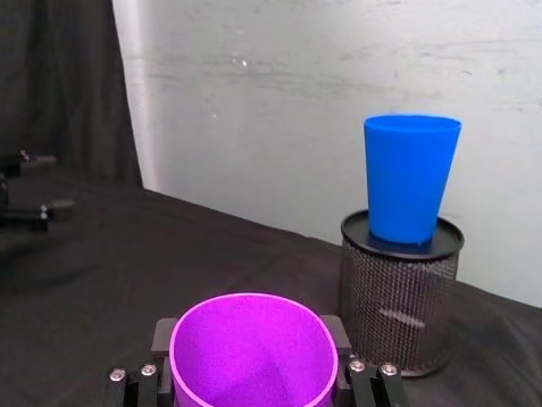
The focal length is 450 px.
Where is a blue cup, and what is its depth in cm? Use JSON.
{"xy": [410, 147], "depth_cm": 28.2}
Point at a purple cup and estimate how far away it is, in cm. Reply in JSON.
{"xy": [253, 357], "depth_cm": 16.7}
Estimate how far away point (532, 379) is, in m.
0.309
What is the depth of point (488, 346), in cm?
34.1
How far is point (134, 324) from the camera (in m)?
0.389
